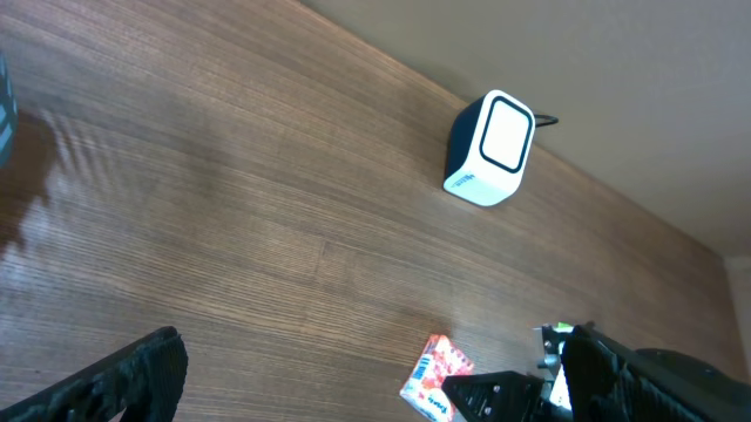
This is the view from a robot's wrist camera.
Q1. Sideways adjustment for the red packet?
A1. Right: 7.1 centimeters

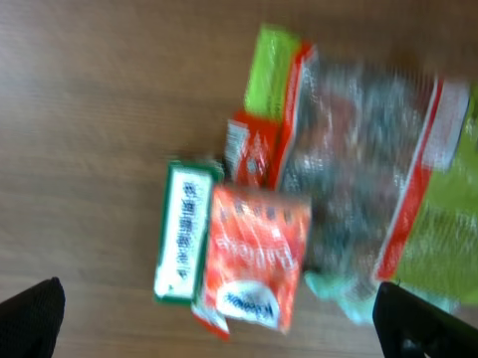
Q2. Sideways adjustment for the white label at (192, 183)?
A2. Left: 1.6 centimeters

